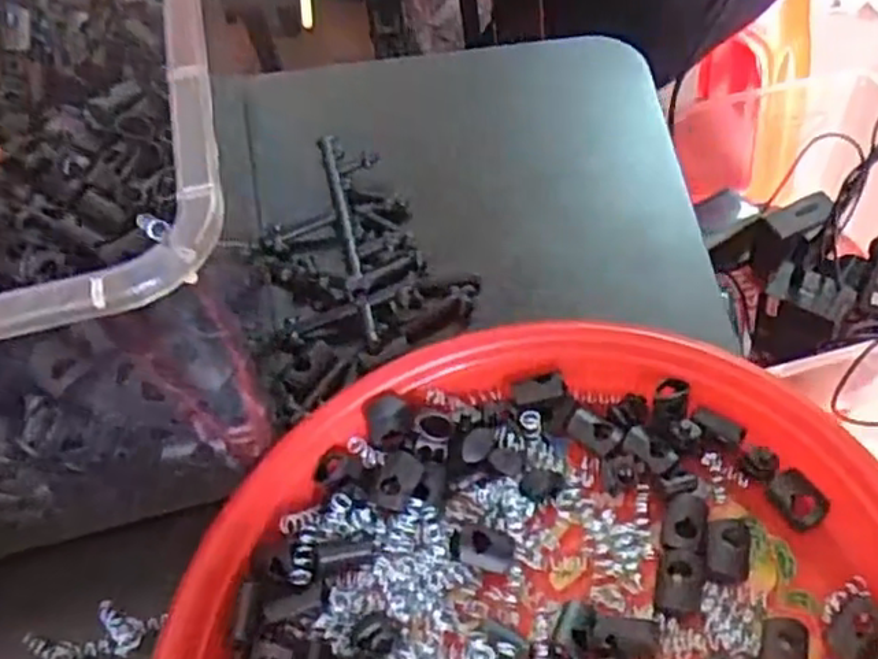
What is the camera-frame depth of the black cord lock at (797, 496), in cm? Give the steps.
Edge pixels: (774, 473), (820, 525)
Actual size across the line of sight ≈ 2.4 cm
Size in pixels = √((820 - 774)² + (525 - 473)²) = 69 px
Focal length ≈ 840 px
Depth = focal length × actual size / size in pixels = 840 × 2.4 / 69 = 29.2 cm
